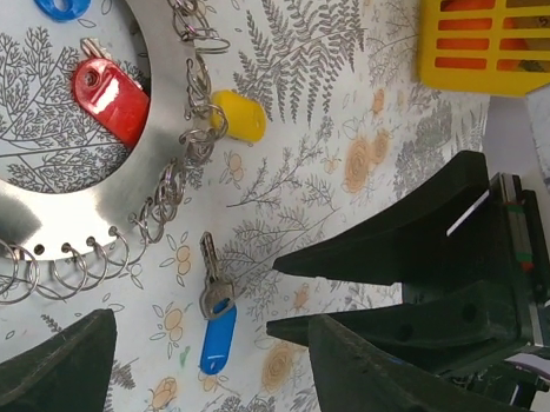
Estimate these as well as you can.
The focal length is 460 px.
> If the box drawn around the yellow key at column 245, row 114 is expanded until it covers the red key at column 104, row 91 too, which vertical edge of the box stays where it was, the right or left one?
right
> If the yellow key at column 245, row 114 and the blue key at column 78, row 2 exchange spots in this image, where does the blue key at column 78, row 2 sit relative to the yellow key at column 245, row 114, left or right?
right
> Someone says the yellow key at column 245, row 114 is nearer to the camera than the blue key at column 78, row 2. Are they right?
no
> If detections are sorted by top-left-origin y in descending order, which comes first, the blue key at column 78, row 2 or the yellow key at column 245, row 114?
the yellow key
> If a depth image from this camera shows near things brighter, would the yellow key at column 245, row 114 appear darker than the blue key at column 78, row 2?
yes
